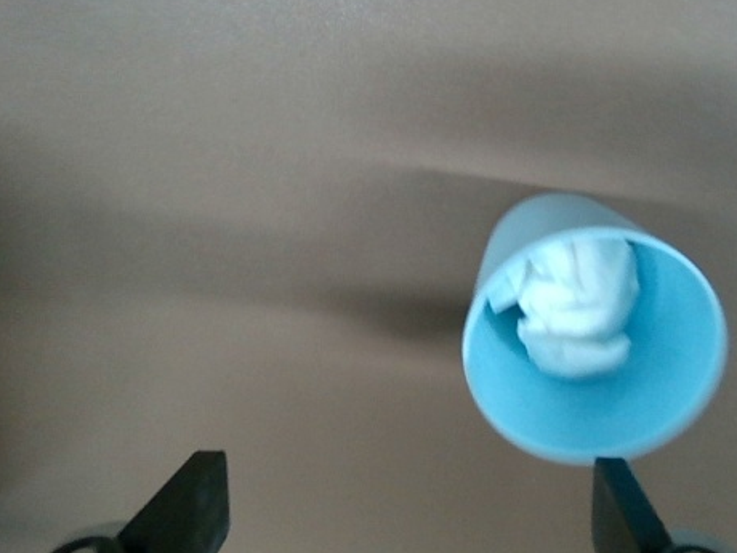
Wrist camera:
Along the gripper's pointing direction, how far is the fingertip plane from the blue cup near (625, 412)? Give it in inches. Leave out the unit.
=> 1.8
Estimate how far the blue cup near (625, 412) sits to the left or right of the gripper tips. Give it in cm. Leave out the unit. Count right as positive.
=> +7.0
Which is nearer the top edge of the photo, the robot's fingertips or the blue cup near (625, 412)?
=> the blue cup near (625, 412)
